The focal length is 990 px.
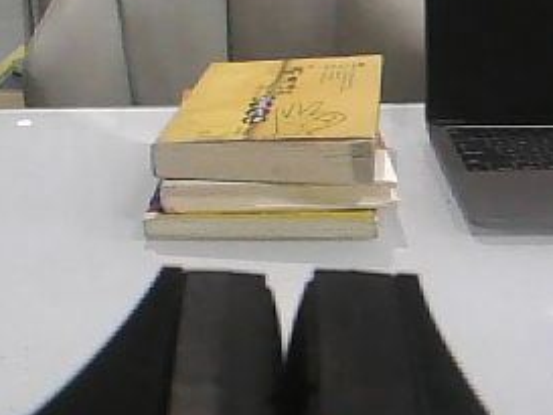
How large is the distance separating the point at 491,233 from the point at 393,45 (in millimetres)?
521

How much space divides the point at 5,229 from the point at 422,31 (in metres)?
0.606

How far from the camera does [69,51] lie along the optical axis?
109.2cm

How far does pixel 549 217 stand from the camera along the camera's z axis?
2.156ft

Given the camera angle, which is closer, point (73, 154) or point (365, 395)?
point (365, 395)

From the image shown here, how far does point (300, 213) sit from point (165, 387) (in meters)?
0.557

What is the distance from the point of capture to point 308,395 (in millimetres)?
91

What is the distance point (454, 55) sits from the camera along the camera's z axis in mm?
828

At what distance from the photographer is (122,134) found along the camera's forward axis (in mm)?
858

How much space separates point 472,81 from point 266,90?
197mm

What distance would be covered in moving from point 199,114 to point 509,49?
288 mm

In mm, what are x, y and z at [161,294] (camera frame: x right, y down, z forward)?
(-13, 10, 112)

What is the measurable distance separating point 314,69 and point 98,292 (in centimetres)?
28.7

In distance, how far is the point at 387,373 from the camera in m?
0.095

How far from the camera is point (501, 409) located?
0.473 metres

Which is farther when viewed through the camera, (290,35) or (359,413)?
(290,35)

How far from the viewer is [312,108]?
2.265ft

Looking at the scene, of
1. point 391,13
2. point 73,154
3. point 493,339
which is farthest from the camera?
point 391,13

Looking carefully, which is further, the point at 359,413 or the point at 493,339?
the point at 493,339

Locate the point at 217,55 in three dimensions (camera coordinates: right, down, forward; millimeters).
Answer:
(-72, -185, 1200)

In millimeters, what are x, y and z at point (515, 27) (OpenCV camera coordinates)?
(201, -151, 821)

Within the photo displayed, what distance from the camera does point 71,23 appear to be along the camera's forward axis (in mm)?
1100

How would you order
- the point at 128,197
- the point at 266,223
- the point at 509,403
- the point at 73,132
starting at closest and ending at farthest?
the point at 509,403
the point at 266,223
the point at 128,197
the point at 73,132
